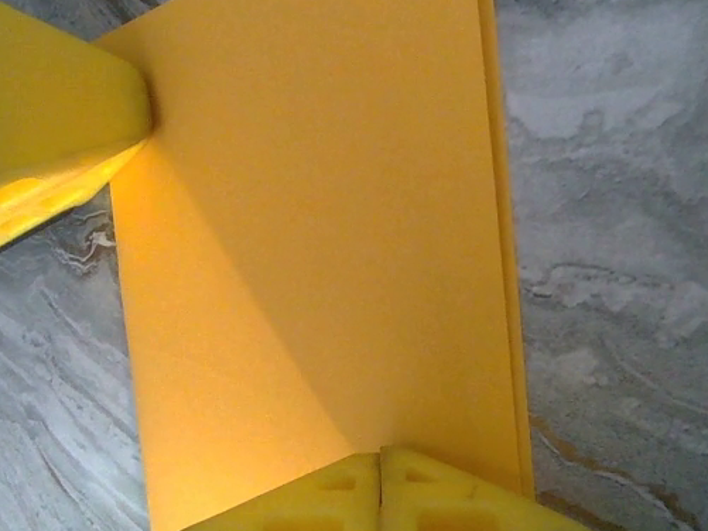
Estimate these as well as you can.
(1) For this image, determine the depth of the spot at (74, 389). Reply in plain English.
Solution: The z-distance from the camera to the spot at (74, 389) is 16.1 cm.
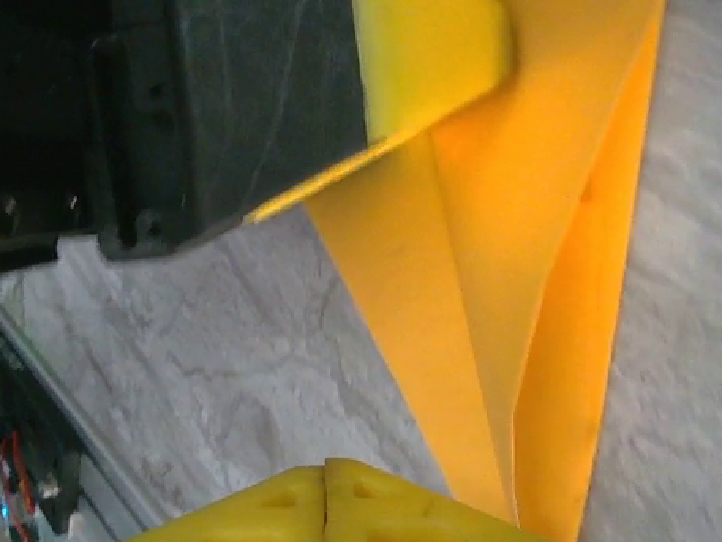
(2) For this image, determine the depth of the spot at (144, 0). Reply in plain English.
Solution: The z-distance from the camera to the spot at (144, 0) is 10.6 cm.
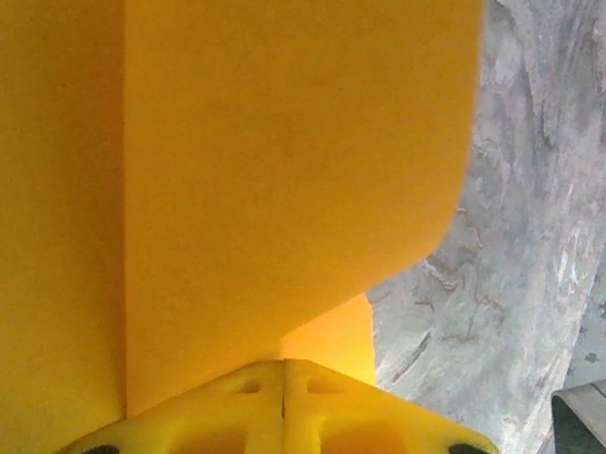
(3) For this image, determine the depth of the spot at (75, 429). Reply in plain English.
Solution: The z-distance from the camera to the spot at (75, 429) is 6.5 cm.
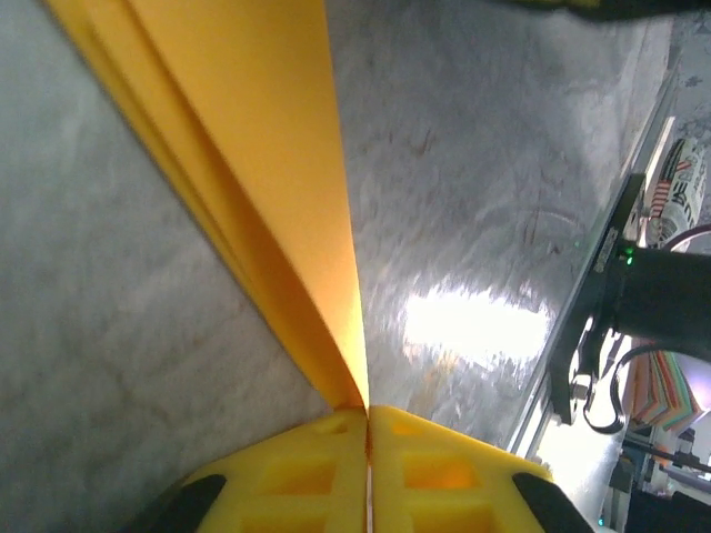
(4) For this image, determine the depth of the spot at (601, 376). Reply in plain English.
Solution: The z-distance from the camera to the spot at (601, 376) is 28.1 cm.
